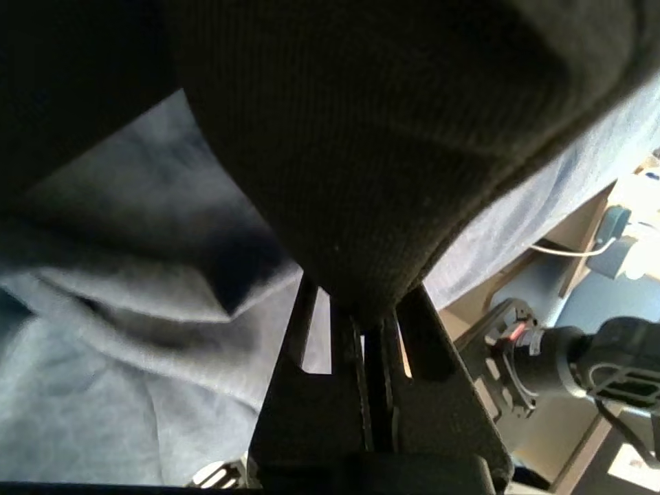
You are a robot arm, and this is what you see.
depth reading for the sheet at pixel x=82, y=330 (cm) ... 11.1
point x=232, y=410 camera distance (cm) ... 18.5
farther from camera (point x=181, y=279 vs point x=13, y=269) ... point x=181, y=279
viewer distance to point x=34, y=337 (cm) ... 10.6
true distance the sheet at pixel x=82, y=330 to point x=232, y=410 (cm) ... 9.0
